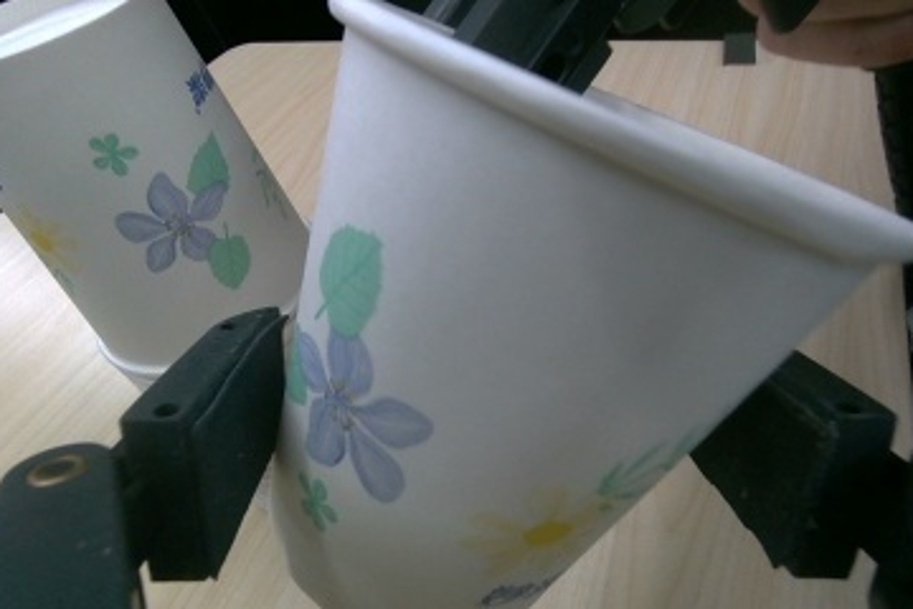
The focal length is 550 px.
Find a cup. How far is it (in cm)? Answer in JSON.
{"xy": [62, 87], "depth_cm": 10.3}
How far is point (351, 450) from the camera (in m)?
0.068
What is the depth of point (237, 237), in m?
0.137
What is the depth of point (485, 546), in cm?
6.7
